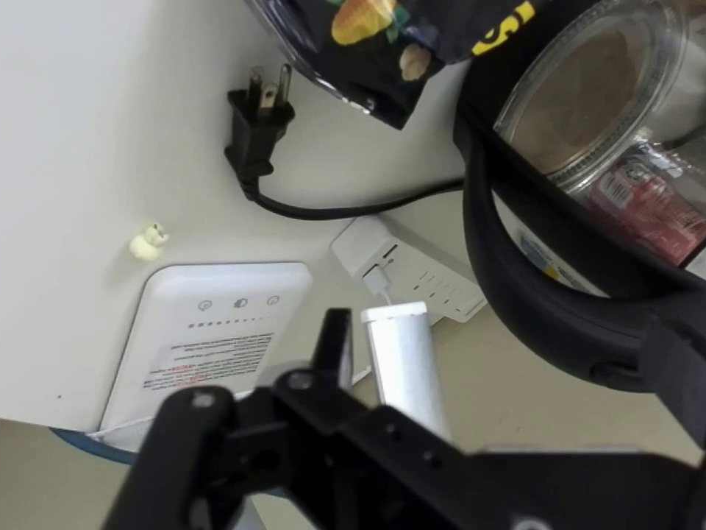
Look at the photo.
Q1. Compare the surface at x=374, y=282 with the surface at x=495, y=41: which one is closer to the camera?
A: the surface at x=374, y=282
B: the surface at x=495, y=41
A1. B

Q2. Compare the loose plug at pixel x=258, y=126 with the surface at x=469, y=421: which one is closer to the camera?
A: the loose plug at pixel x=258, y=126
B: the surface at x=469, y=421
A2. A

Q3. Compare the surface at x=274, y=207 with the surface at x=679, y=224: which one is closer to the camera?
A: the surface at x=274, y=207
B: the surface at x=679, y=224
A3. B

Q4. Using depth, how far is the loose plug at pixel x=258, y=126 from the surface at x=679, y=224?
A: 36 cm
B: 20 cm
A4. B

Q5. the depth at the surface at x=481, y=149?
A: 30 cm
B: 44 cm
C: 21 cm
A5. A

Q6. Tell me how far it is between the surface at x=274, y=207 and the surface at x=481, y=149.
A: 21 cm
B: 12 cm
A6. B

Q7. What's the depth of the surface at x=473, y=253 in this frame?
A: 27 cm
B: 45 cm
A7. A

